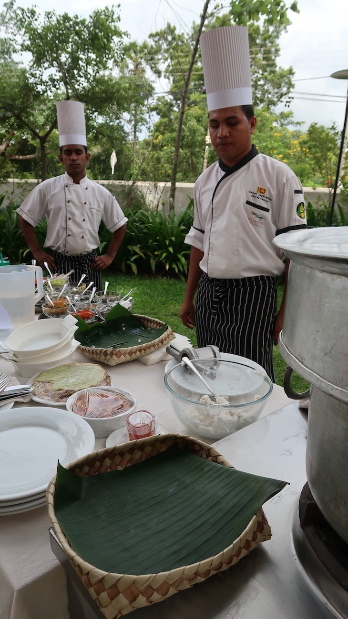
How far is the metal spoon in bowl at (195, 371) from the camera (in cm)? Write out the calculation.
Edges: (181, 358), (217, 396)
Actual span ≈ 14.5 cm
Span in pixels = √((217 - 181)² + (396 - 358)²) = 52 px
Focal length ≈ 400 px
Distance = focal length × actual span / span in pixels = 400 × 14.5 / 52 = 111.5 cm
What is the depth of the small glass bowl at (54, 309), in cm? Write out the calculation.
Edges: (41, 308), (70, 307)
Actual span ≈ 13.0 cm
Span in pixels = √((70 - 41)² + (308 - 307)²) = 29 px
Distance = focal length × actual span / span in pixels = 400 × 13.0 / 29 = 179.3 cm
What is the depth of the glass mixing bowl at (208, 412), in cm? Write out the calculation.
Edges: (164, 385), (273, 385)
Actual span ≈ 28.9 cm
Span in pixels = 273 - 164 = 109 px
Distance = focal length × actual span / span in pixels = 400 × 28.9 / 109 = 106.1 cm
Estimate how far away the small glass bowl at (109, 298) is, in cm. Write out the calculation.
Edges: (94, 295), (120, 299)
Actual span ≈ 13.3 cm
Span in pixels = √((120 - 94)² + (299 - 295)²) = 26 px
Distance = focal length × actual span / span in pixels = 400 × 13.3 / 26 = 204.6 cm
